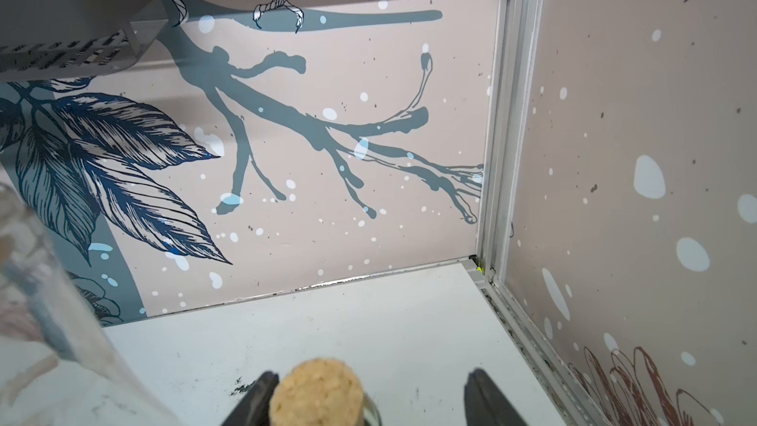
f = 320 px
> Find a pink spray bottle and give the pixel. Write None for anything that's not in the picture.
None
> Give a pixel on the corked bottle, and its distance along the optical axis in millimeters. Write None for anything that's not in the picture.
<322, 411>, 76 mm
